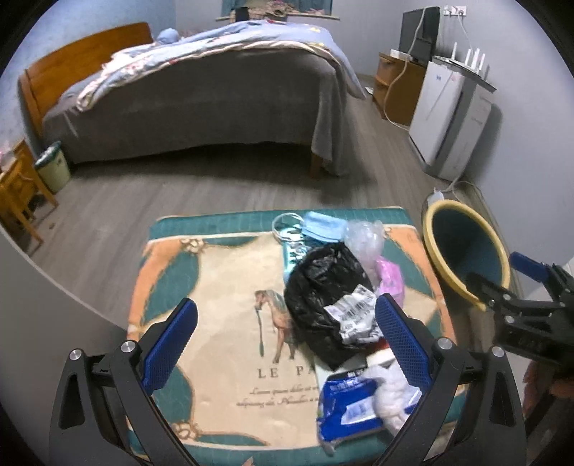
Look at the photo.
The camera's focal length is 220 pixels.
Q: How far is the spot at 104,291 from where the picture was taken (centimetres)? Number only.
A: 51.5
Q: I want to know how far the spot at 300,380 is from the camera. Use centimetres. Number only.
A: 24.0
Q: Depth to the spot at 187,89, please. Use centimetres. Number only.
A: 60.7
Q: camera to the spot at 407,248 distance pls
Use centimetres. Number only.
A: 35.7
Q: Looking at this photo, is the spot at 229,378 or the spot at 163,184 farther from where the picture was taken?
A: spot at 163,184
